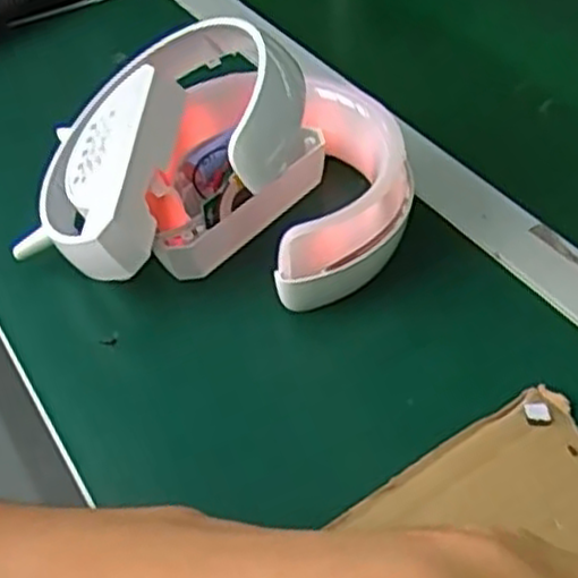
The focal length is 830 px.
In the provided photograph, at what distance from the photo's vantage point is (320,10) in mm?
1141

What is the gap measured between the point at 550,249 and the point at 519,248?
1.7cm

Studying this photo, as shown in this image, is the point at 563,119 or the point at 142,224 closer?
the point at 142,224

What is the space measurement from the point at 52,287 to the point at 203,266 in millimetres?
80

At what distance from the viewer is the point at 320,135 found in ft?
1.601

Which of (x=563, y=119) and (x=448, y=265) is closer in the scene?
(x=448, y=265)

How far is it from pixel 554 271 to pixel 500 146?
2.604 ft

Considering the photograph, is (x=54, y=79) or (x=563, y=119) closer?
(x=54, y=79)

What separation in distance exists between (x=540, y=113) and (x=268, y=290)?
2.711 ft

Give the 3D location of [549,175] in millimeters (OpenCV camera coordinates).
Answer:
(362, -159, 1160)

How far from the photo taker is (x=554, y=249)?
45.7 centimetres

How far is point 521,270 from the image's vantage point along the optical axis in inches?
17.88

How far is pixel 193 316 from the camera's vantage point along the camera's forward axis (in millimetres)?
431

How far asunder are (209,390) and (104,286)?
0.250ft

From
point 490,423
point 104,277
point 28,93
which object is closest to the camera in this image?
point 490,423

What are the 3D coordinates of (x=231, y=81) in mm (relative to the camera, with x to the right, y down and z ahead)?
(-34, -121, 481)

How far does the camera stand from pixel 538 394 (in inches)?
14.98

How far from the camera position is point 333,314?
0.434m

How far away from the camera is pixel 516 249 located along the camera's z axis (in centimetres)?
45.8

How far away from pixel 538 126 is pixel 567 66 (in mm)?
91

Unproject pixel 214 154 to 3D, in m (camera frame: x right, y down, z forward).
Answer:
(-0.039, -0.071, 0.437)

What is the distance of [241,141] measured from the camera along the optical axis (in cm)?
37.4

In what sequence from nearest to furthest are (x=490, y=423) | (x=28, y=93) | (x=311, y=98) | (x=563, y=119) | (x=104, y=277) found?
(x=490, y=423) → (x=104, y=277) → (x=311, y=98) → (x=28, y=93) → (x=563, y=119)
